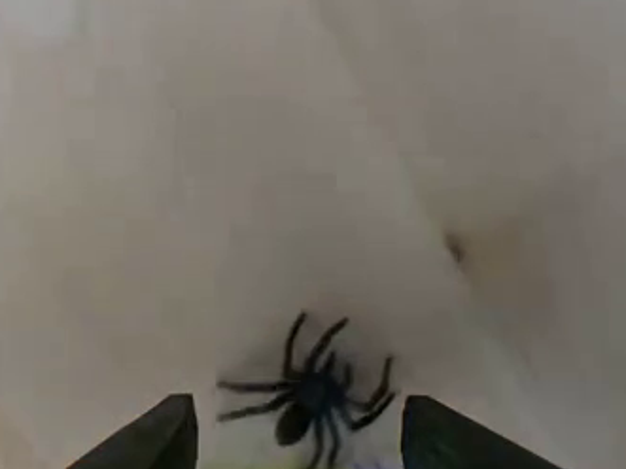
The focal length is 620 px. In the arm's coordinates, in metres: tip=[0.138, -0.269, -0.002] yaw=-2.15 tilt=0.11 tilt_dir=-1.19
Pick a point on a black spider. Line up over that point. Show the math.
Black spider: pixel (311, 390)
Where the gripper would land: (297, 402)
Offset right in the picture ≈ 0.003 m
Offset up in the picture ≈ 0.002 m
Picture right, in the arm's axes = (cos(yaw), sin(yaw)) = (cos(-2.15), sin(-2.15)) = (-0.547, -0.837)
Picture up, in the arm's axes = (-sin(yaw), cos(yaw)) = (0.837, -0.547)
Move = offset right × picture right + offset up × picture up = 0.003 × (-0.547, -0.837) + 0.002 × (0.837, -0.547) = (0.000, -0.004) m
Goal = tip + move = (0.138, -0.269) + (0.000, -0.004) = (0.138, -0.273) m
Length of the move = √(0.000² + (-0.004)²) = 0.004 m
Lined up before moving (within 0.02 m)? 0.004 < 0.02, so yes
